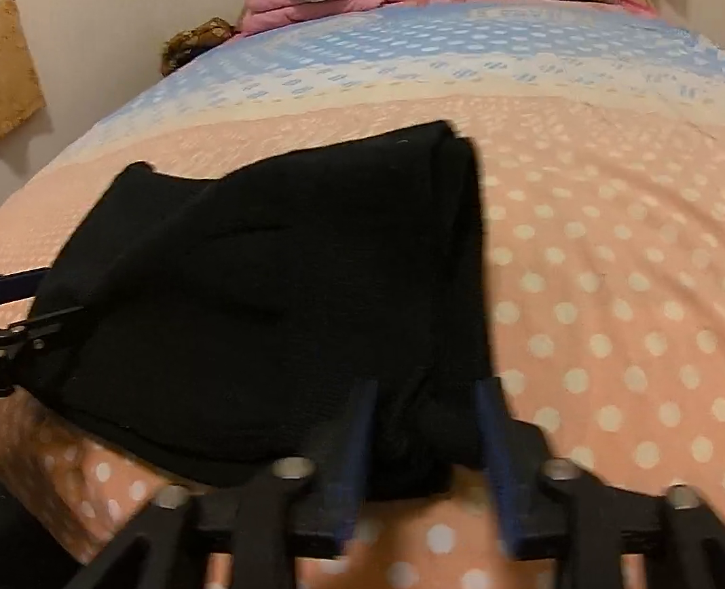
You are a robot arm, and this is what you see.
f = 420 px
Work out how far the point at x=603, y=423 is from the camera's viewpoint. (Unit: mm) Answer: 121 mm
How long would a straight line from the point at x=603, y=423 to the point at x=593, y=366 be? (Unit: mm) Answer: 23 mm
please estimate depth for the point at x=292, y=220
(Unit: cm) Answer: 17.5 cm
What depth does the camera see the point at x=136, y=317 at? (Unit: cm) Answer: 19.0 cm
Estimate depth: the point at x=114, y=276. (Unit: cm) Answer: 19.5 cm
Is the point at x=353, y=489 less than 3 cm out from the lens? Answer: no
